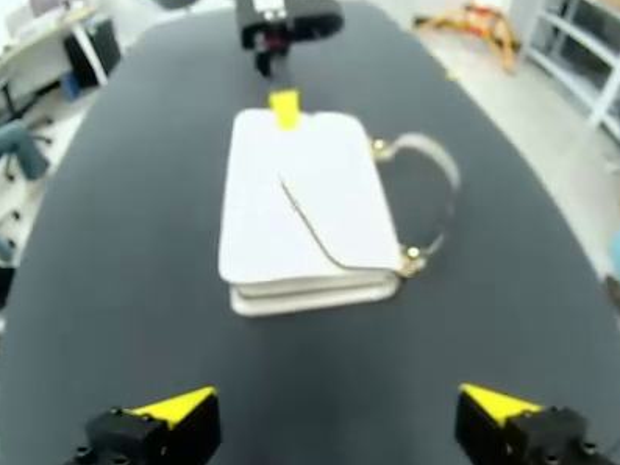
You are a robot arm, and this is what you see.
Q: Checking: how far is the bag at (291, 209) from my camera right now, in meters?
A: 0.259
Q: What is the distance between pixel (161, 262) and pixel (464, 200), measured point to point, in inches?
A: 12.7
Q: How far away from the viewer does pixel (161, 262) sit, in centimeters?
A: 29.6
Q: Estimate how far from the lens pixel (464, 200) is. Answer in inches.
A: 13.5
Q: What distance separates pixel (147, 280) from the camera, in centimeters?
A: 28.5
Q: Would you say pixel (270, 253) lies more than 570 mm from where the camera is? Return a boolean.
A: False
